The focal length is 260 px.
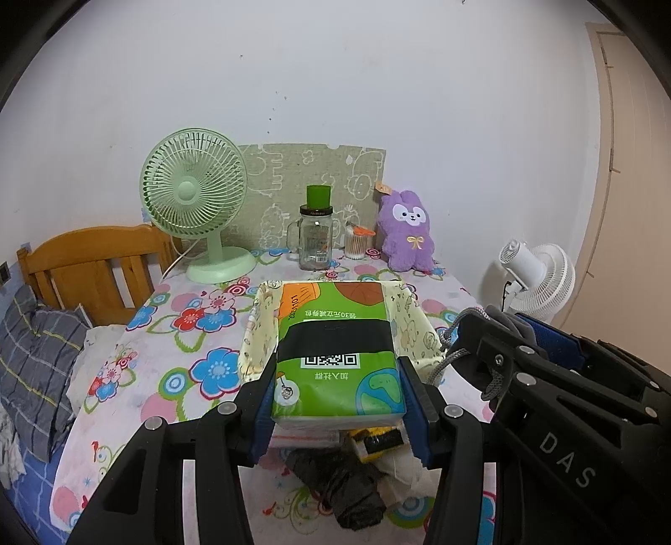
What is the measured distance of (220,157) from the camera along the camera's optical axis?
0.362m

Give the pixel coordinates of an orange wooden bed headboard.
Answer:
[88,268]

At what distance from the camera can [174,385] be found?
0.278 metres

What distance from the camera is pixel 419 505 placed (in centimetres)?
17.5

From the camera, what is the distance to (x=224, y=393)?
28.3 cm

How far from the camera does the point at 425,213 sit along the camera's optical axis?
621mm

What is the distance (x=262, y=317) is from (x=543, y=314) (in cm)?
78.8

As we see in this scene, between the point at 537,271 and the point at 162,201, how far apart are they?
0.985 m

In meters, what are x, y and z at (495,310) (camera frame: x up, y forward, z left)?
(-0.010, 0.127, -0.089)

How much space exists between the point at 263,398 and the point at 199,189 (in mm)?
417

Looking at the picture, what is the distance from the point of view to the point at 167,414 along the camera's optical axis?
0.778 feet

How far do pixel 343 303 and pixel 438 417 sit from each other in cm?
6.8

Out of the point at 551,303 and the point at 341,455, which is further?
the point at 551,303

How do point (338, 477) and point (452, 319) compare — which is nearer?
point (338, 477)

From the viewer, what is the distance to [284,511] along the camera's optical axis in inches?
6.65

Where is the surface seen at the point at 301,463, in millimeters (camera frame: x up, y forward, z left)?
(-149, 190, 32)

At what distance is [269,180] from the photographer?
59.5 cm

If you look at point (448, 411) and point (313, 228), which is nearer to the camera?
point (448, 411)
